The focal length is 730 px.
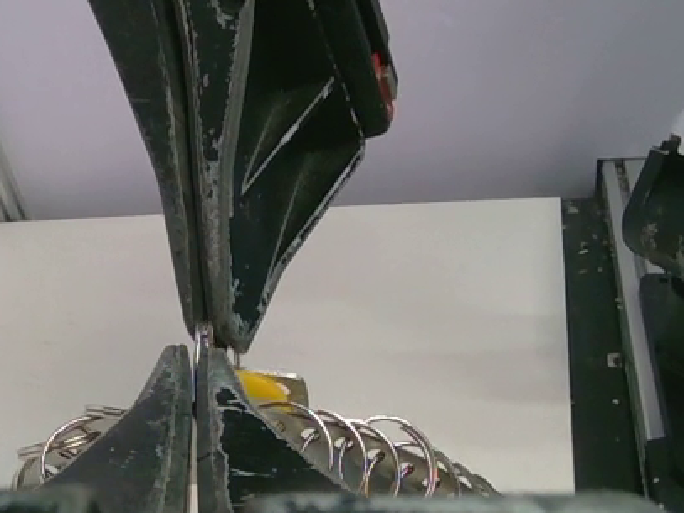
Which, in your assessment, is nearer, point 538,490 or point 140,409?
point 140,409

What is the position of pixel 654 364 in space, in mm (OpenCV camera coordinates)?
(196, 70, 506)

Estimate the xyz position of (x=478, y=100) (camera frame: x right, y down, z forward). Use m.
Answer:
(0.131, -0.156, 0.768)

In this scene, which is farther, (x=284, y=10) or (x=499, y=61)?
(x=499, y=61)

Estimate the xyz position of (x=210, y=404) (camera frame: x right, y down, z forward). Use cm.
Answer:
(-2.0, 2.2, 10.8)

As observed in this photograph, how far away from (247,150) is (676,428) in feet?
1.216

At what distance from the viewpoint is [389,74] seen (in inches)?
8.22

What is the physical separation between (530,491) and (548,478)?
0.015m

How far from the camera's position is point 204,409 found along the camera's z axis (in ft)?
0.349

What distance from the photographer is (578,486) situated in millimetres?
451

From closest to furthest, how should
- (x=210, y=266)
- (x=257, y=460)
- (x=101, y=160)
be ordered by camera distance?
(x=257, y=460), (x=210, y=266), (x=101, y=160)

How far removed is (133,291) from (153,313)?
0.176 feet

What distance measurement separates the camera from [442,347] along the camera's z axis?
567 mm

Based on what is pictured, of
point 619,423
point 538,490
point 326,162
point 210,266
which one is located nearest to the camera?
point 210,266

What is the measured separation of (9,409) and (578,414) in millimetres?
431

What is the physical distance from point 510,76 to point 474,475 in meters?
0.432

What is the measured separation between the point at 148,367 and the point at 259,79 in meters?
0.446

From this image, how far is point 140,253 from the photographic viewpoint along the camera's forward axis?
763 millimetres

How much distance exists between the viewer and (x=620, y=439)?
0.478 meters

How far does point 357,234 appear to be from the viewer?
736mm

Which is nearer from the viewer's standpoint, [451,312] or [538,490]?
[538,490]

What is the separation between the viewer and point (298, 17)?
0.185 m

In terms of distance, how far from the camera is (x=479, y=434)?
0.486m
